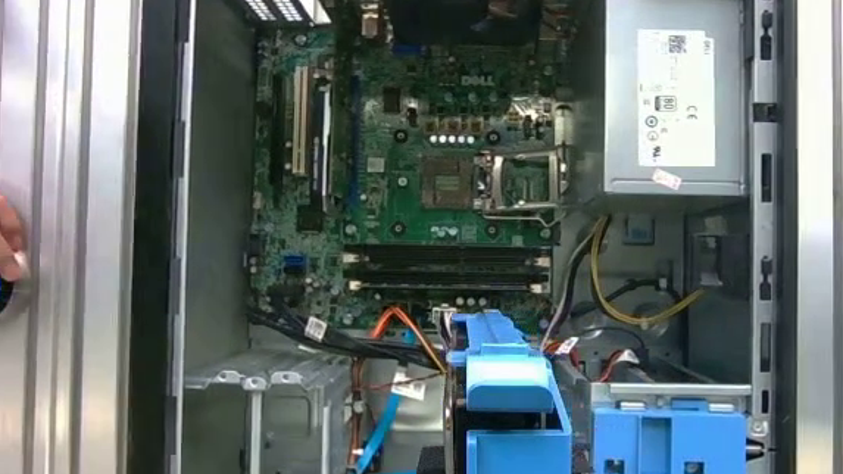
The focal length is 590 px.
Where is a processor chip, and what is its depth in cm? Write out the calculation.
Pixel: (445, 175)
Edges: (446, 207), (448, 157)
Size in the image = √((448 − 446)² + (207 − 157)²) = 50 px
Actual size ≈ 4.0 cm
Distance from the camera = focal length × actual size ÷ size in the image = 590 × 4.0 ÷ 50 = 47.2 cm
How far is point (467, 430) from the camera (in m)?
0.117
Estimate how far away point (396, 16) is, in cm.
38.0
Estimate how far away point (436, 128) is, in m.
0.471
